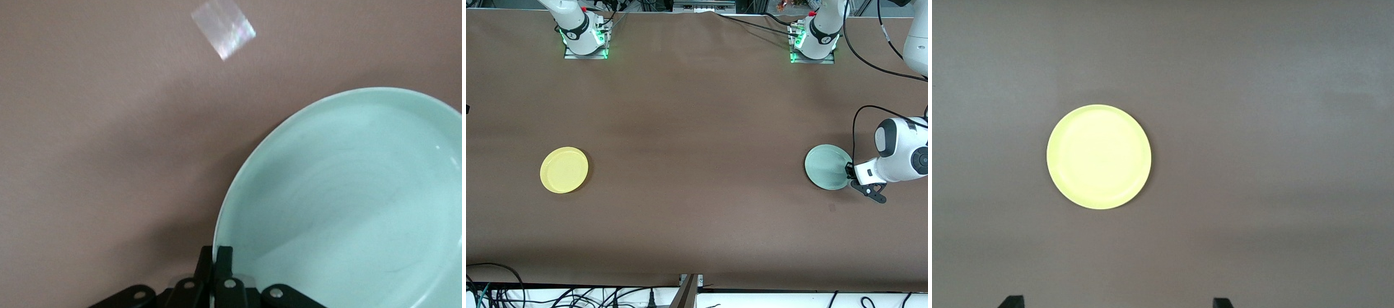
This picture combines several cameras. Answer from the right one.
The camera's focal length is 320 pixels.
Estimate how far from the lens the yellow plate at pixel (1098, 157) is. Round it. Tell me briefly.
The depth of the yellow plate at pixel (1098, 157) is 58 cm.
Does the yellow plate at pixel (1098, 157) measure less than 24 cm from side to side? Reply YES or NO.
YES
